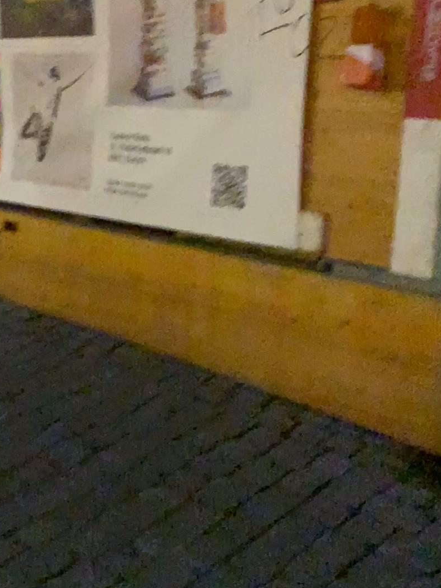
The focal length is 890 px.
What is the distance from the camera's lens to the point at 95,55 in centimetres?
367

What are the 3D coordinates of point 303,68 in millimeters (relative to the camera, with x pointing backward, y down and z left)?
(-3040, -782, -291)

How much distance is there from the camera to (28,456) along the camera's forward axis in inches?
107

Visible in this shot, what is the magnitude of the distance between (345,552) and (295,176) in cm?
132

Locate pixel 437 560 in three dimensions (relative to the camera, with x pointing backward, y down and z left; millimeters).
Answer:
(-2348, 665, -542)

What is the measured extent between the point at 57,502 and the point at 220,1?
1862 mm

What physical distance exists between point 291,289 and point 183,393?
1.79ft

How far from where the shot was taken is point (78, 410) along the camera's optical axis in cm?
306

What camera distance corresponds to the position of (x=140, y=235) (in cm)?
365

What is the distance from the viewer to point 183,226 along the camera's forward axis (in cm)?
351

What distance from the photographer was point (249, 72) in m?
3.18

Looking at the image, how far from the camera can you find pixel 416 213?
9.30 ft

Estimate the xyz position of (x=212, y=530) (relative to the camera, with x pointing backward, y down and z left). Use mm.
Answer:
(-2411, 622, 24)

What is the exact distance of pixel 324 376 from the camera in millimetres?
3111

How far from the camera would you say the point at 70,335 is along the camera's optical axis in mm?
3765
